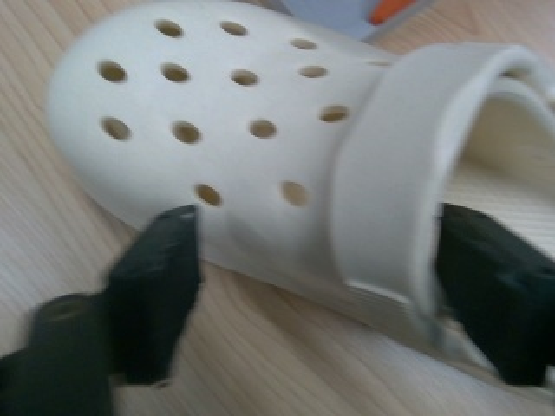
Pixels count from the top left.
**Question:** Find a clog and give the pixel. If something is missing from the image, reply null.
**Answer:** <264, 146>

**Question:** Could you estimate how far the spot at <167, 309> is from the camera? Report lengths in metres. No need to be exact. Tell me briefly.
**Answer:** Roughly 0.07 m.

